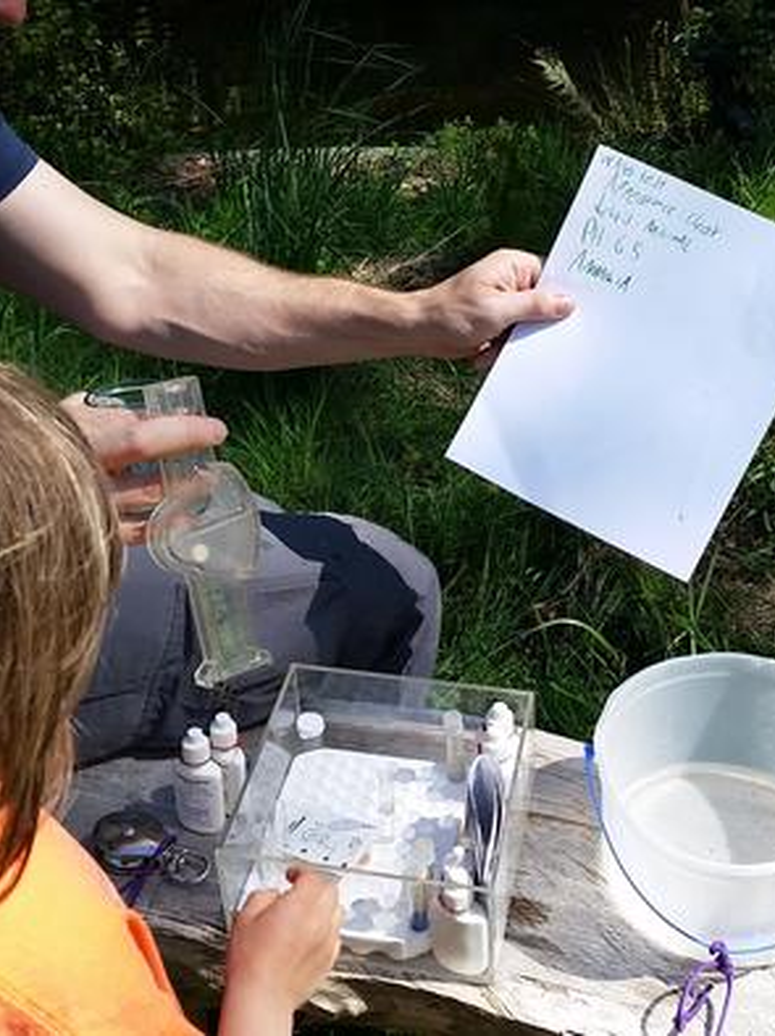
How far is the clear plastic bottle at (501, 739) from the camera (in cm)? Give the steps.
Edges: (512, 709), (504, 773)
True size: about 6.9 cm
Apparent size = sqrt((512 - 504)^2 + (773 - 709)^2) = 64 px
Focal length: about 1480 px
Depth = focal length * true size / apparent size = 1480 * 6.9 / 64 = 159.6 cm
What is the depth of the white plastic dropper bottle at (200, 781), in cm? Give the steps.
Edges: (195, 727), (203, 835)
True size: about 11.4 cm
Apparent size = sqrt((203 - 195)^2 + (835 - 727)^2) = 108 px
Depth = focal length * true size / apparent size = 1480 * 11.4 / 108 = 156.2 cm
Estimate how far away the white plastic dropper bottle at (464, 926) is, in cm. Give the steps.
Edges: (456, 860), (463, 976)
True size: about 11.2 cm
Apparent size = sqrt((463 - 456)^2 + (976 - 860)^2) = 116 px
Depth = focal length * true size / apparent size = 1480 * 11.2 / 116 = 142.9 cm
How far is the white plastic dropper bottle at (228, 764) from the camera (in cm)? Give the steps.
Edges: (217, 713), (239, 802)
True size: about 9.9 cm
Apparent size = sqrt((239 - 217)^2 + (802 - 713)^2) = 92 px
Depth = focal length * true size / apparent size = 1480 * 9.9 / 92 = 159.3 cm
